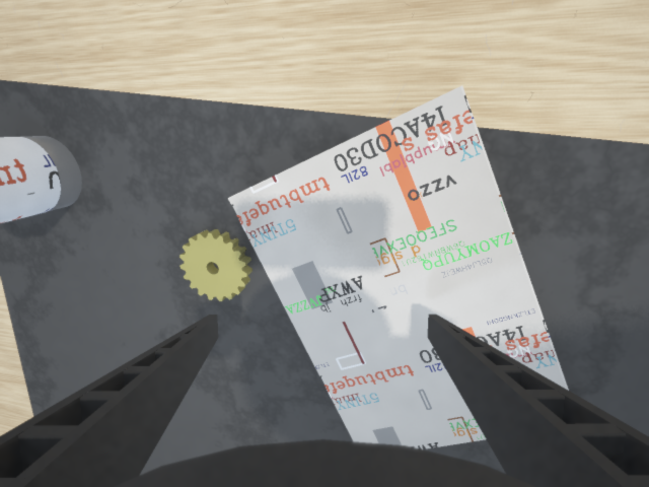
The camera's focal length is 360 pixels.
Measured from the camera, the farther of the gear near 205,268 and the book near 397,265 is the gear.
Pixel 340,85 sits 18 centimetres from the camera.
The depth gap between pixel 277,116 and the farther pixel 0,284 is 9 centimetres.
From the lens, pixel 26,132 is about 23 centimetres away.
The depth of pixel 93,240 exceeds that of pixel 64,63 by 4 centimetres.
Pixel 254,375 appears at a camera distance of 25 centimetres.
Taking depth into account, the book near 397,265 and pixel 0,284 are 30 centimetres apart.
